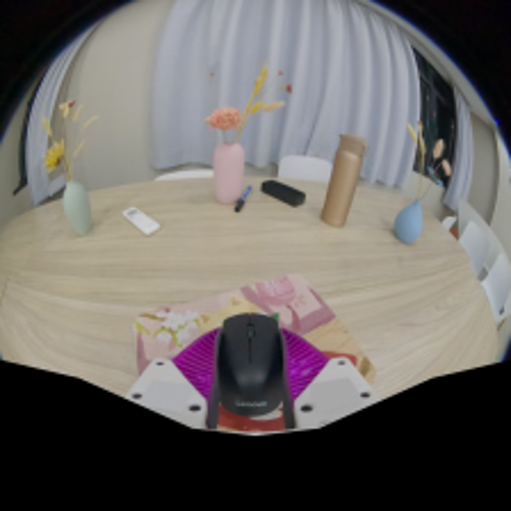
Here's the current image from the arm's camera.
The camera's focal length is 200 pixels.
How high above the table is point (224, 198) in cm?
Its height is 1.8 centimetres.
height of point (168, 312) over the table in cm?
It's 0.0 centimetres up.
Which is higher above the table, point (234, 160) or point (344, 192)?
It's point (234, 160).
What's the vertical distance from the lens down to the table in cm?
The camera is at 21.9 centimetres.
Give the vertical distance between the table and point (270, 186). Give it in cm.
Its height is 2.5 centimetres.
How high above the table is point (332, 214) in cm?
It's 3.0 centimetres up.
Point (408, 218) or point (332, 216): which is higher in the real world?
Point (408, 218) is higher.
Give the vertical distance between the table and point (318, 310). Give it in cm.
It's 0.0 centimetres up.
